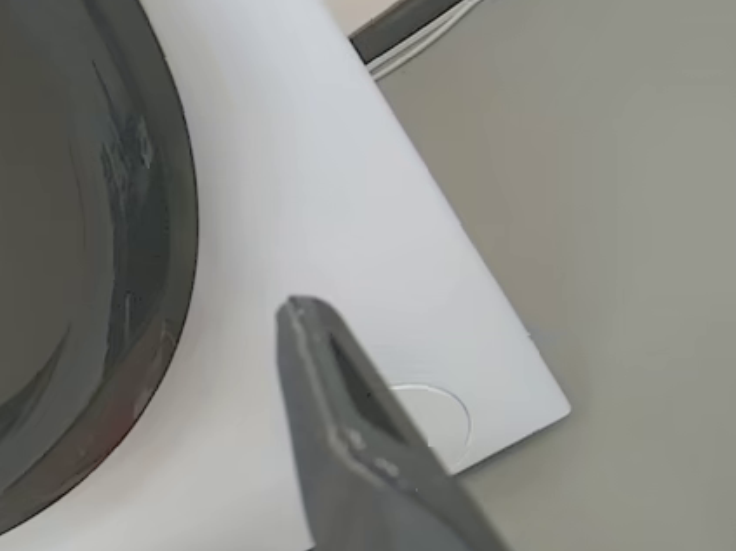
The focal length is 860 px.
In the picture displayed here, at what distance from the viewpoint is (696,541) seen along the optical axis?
21.18 inches

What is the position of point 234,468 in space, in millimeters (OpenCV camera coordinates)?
(-80, 118, 531)

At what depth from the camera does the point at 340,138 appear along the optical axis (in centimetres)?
41.2

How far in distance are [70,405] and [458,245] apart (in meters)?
0.215

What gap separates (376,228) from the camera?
0.451m

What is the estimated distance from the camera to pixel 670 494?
557 millimetres

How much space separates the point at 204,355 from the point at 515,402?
7.68 inches

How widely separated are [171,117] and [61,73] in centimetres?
4.8

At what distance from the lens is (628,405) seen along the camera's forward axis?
59.7cm

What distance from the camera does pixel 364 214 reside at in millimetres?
443

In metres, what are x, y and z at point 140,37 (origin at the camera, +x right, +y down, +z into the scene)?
(-0.083, -0.090, 0.312)

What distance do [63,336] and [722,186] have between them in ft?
1.500

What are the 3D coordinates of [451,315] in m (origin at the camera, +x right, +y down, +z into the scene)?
(0.041, 0.022, 0.504)

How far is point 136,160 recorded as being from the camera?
343 millimetres

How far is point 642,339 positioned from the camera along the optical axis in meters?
0.617

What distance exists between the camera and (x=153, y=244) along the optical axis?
1.213ft

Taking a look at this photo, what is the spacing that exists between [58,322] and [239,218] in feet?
0.335
